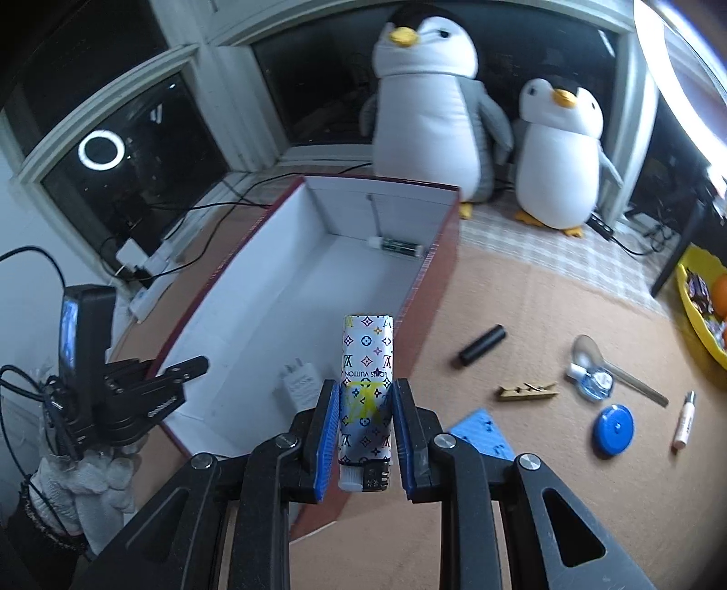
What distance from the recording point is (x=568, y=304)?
0.261 metres

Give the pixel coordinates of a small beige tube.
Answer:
[684, 421]

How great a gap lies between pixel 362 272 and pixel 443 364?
148 mm

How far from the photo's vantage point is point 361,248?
0.360m

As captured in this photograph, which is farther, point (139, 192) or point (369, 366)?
point (139, 192)

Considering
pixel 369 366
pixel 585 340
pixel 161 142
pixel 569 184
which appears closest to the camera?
pixel 369 366

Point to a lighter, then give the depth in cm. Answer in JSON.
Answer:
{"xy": [367, 385], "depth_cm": 11.6}

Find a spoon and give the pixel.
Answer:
(627, 377)

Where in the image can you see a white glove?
(86, 481)

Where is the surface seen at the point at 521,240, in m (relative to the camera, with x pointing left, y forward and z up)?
(-0.209, 0.322, 0.099)

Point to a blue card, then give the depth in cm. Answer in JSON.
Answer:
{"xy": [484, 435], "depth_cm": 21.1}

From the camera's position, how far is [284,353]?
11.80 inches

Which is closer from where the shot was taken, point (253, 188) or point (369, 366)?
point (369, 366)

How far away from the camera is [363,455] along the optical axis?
0.108 m

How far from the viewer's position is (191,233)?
19.38 inches

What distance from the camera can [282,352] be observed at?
0.301 metres

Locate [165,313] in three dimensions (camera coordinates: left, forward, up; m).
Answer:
(0.340, 0.390, 0.004)

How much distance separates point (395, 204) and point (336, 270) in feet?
0.366

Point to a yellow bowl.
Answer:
[694, 312]

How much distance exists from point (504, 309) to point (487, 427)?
0.129 m

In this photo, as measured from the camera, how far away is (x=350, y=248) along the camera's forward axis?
1.197 feet

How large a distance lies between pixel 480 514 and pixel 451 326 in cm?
24.4

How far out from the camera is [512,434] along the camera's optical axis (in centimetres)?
21.1
